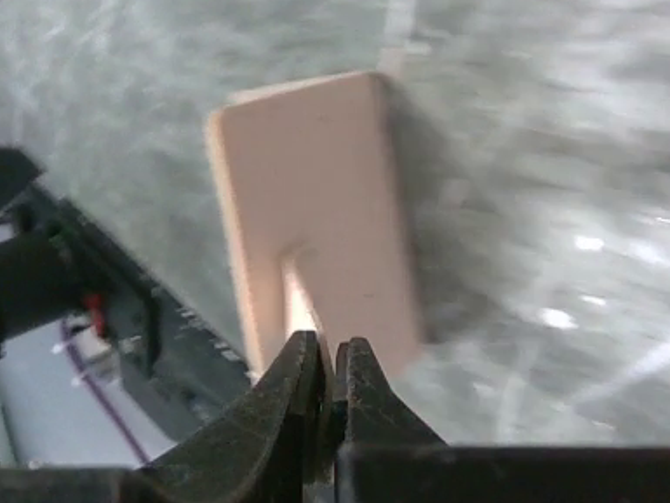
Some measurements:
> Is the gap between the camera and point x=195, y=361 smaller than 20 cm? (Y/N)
N.
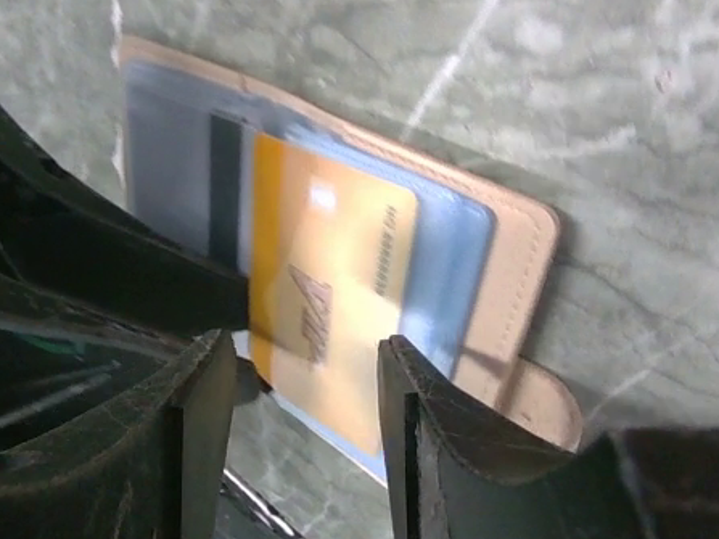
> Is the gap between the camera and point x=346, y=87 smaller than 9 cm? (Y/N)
N.
